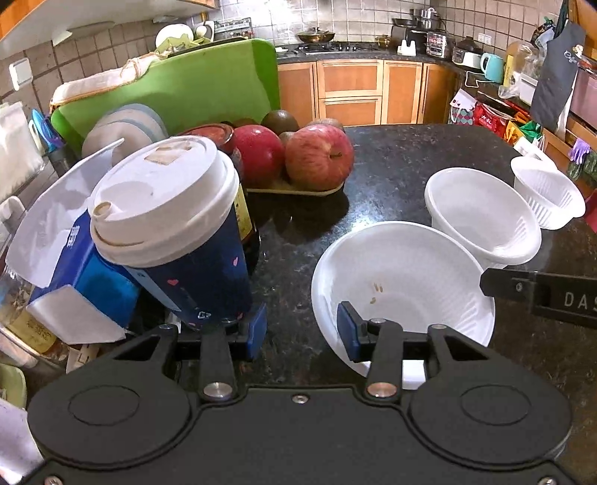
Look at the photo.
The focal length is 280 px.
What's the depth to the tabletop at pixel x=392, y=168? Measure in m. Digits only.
0.384
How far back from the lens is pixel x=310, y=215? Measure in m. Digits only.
0.324
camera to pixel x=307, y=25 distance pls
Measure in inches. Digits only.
84.6
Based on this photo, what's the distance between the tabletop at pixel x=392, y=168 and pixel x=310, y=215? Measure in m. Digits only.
0.157
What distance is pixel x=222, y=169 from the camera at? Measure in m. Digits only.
0.141
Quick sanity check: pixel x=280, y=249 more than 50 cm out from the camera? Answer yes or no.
no
